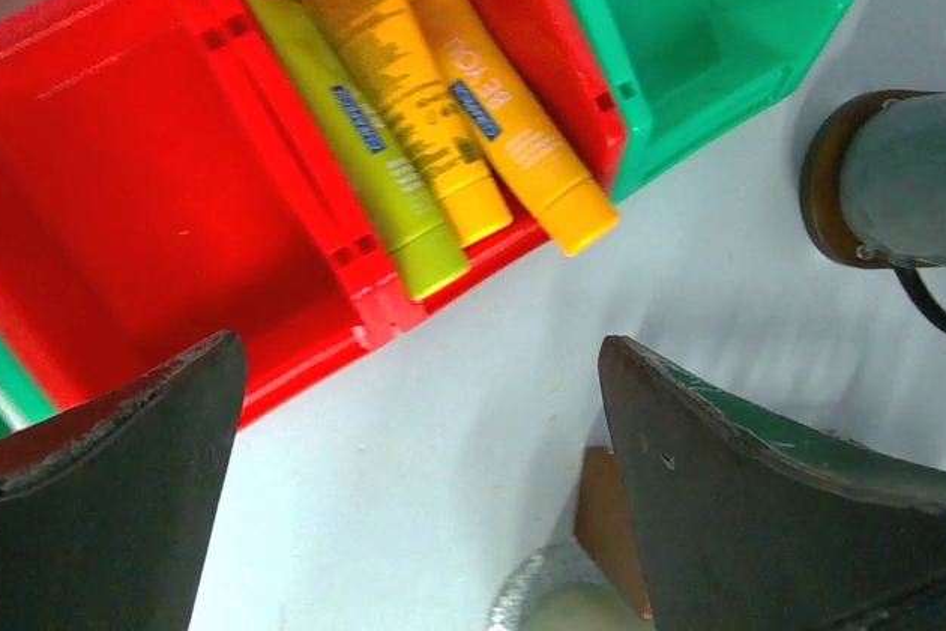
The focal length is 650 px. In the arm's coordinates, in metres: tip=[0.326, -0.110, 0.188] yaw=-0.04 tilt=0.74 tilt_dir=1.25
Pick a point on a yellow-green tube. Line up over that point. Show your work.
Yellow-green tube: at (349, 135)
Where the gripper would land: (356, 277)
Error right in the image: about 0.001 m
Error up in the image: about 0.054 m
Image right, in the arm's axes = (cos(yaw), sin(yaw)) = (cos(-0.04), sin(-0.04)) = (0.999, -0.040)
Image up, in the arm's axes = (-sin(yaw), cos(yaw)) = (0.040, 0.999)
Move = error right * image right + error up * image up = 0.001 * (0.999, -0.040) + 0.054 * (0.040, 0.999) = (0.003, 0.054) m
Target = tip + move = (0.326, -0.110) + (0.003, 0.054) = (0.329, -0.056) m
Distance to move = sqrt(0.003^2 + 0.054^2) = 0.054 m
Lined up already (within 0.02 m)? 0.054 >= 0.02, so no
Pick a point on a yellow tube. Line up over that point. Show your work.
Yellow tube: at (514, 135)
Where the gripper would land: (356, 277)
Error right in the image: about 0.073 m
Error up in the image: about 0.054 m
Image right, in the arm's axes = (cos(yaw), sin(yaw)) = (cos(-0.04), sin(-0.04)) = (0.999, -0.040)
Image up, in the arm's axes = (-sin(yaw), cos(yaw)) = (0.040, 0.999)
Move = error right * image right + error up * image up = 0.073 * (0.999, -0.040) + 0.054 * (0.040, 0.999) = (0.075, 0.051) m
Target = tip + move = (0.326, -0.110) + (0.075, 0.051) = (0.401, -0.059) m
Distance to move = sqrt(0.075^2 + 0.051^2) = 0.091 m
Lined up already (within 0.02 m)? 0.091 >= 0.02, so no
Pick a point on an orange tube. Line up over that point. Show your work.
Orange tube: at (401, 77)
Where the gripper would land: (356, 277)
Error right in the image: about 0.026 m
Error up in the image: about 0.079 m
Image right, in the arm's axes = (cos(yaw), sin(yaw)) = (cos(-0.04), sin(-0.04)) = (0.999, -0.040)
Image up, in the arm's axes = (-sin(yaw), cos(yaw)) = (0.040, 0.999)
Move = error right * image right + error up * image up = 0.026 * (0.999, -0.040) + 0.079 * (0.040, 0.999) = (0.029, 0.078) m
Target = tip + move = (0.326, -0.110) + (0.029, 0.078) = (0.355, -0.032) m
Distance to move = sqrt(0.029^2 + 0.078^2) = 0.083 m
Lined up already (within 0.02 m)? 0.083 >= 0.02, so no
